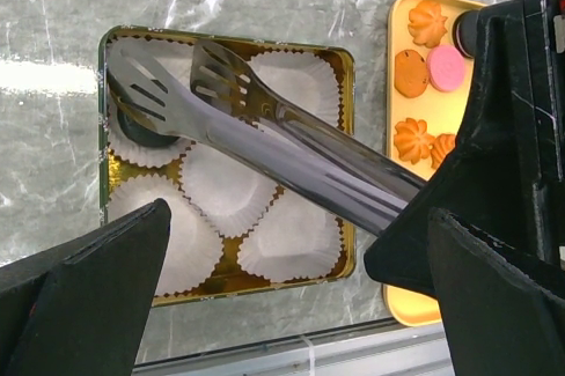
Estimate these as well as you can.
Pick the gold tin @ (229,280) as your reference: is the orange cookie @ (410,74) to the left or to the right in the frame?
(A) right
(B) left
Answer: (A) right
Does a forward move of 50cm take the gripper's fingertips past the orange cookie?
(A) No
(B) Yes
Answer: (B) Yes
